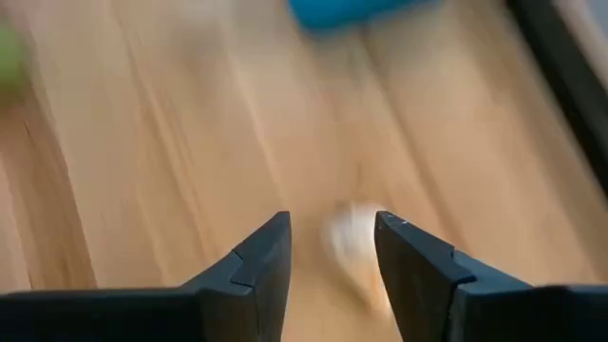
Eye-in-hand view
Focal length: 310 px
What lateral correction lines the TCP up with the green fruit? Left: 8.8 inches.
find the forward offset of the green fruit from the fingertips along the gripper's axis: 5.5 inches.
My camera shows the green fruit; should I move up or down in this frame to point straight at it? Up.
